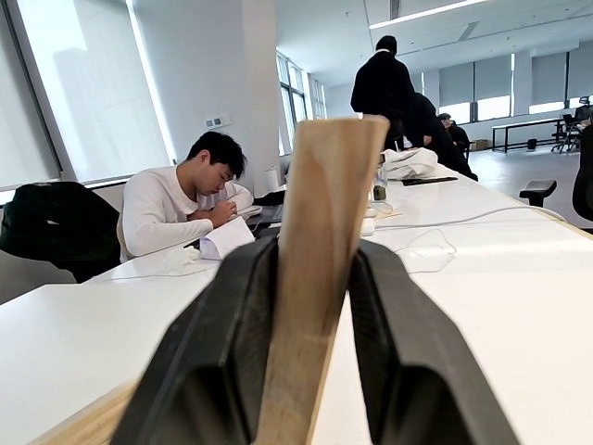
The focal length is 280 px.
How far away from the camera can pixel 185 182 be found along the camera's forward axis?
1045 millimetres

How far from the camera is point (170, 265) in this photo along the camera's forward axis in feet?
2.174

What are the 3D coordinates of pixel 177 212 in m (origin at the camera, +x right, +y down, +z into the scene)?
(-0.454, -0.084, 1.030)

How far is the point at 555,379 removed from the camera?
0.233 m

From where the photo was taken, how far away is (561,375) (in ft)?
0.769

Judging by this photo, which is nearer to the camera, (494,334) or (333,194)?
(333,194)

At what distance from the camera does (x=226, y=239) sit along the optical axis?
0.724 meters

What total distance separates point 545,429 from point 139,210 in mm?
1014

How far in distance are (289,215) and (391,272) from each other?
32mm

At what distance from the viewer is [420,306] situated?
0.206 feet

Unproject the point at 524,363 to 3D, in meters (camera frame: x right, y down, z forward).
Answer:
(0.202, 0.116, 0.253)

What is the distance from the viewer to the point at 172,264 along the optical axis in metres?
0.666

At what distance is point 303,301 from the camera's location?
0.085 meters

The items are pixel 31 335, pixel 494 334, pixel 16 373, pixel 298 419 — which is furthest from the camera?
pixel 31 335

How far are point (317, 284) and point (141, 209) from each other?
979 mm

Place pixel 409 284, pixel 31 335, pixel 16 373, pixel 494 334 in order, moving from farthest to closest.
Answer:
pixel 31 335
pixel 16 373
pixel 494 334
pixel 409 284

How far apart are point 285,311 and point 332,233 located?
2.9 centimetres

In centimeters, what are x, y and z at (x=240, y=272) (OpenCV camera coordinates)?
(-1.6, 0.9, 7.3)

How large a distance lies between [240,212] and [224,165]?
185mm

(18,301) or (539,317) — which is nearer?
(539,317)

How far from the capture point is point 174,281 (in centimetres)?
57.0

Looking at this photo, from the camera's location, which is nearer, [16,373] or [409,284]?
[409,284]

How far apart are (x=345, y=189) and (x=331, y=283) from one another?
0.091ft
